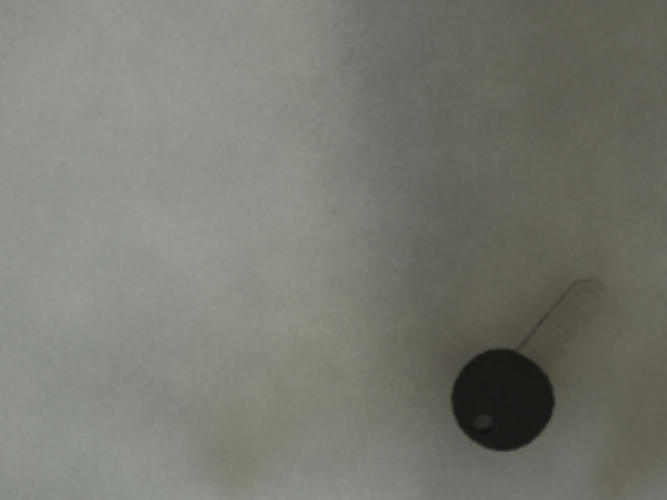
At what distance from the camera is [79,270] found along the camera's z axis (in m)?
0.151

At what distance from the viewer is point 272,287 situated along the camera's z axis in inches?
5.76

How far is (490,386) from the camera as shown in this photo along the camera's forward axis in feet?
0.454

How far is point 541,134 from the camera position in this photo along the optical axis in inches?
5.43

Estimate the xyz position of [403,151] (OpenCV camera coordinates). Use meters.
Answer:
(0.014, -0.019, 0.142)

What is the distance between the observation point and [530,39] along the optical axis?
0.138 m

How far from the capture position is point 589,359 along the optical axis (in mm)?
139

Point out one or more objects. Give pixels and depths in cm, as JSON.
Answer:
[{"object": "key", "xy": [521, 376], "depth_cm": 13.7}]

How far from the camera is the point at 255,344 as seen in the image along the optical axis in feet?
0.483

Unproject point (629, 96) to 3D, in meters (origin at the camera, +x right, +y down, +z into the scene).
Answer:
(0.058, -0.030, 0.136)

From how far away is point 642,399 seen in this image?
138 millimetres
